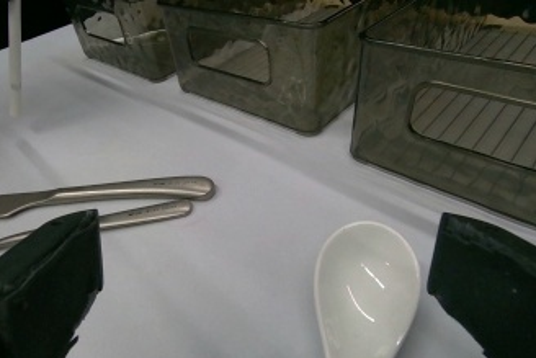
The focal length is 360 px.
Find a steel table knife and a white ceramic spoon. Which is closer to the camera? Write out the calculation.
Steel table knife: pixel (192, 187), depth ~ 22.3 cm
White ceramic spoon: pixel (366, 268), depth ~ 15.3 cm
Compare the depths: 15.3 < 22.3
Closer: white ceramic spoon
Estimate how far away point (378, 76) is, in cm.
18.3
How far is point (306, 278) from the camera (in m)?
0.170
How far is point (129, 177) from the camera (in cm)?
24.8
